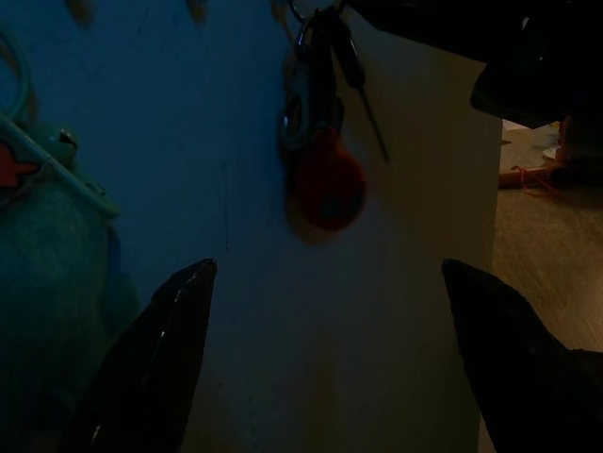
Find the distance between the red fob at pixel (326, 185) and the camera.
about 190mm
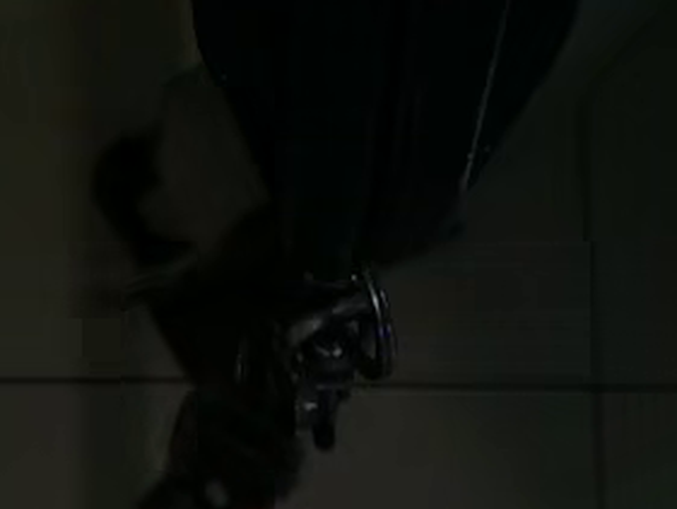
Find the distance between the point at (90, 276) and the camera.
about 618mm
